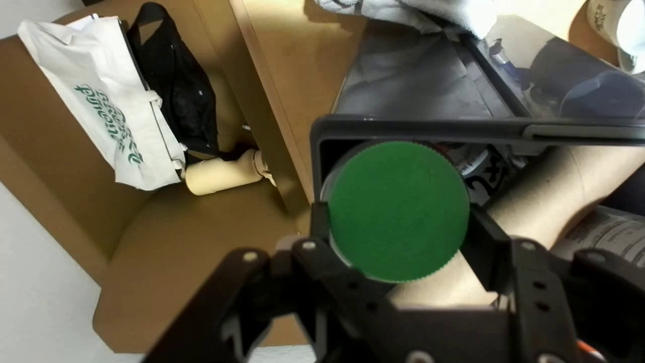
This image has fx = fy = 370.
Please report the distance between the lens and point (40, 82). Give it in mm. Approximately 870mm.
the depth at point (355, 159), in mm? Estimated at 155mm.
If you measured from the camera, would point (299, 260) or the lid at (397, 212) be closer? Point (299, 260) is nearer.
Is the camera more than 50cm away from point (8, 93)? Yes.
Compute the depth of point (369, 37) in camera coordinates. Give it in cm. Looks like 37.6cm.
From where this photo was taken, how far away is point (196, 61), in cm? 87.1cm.
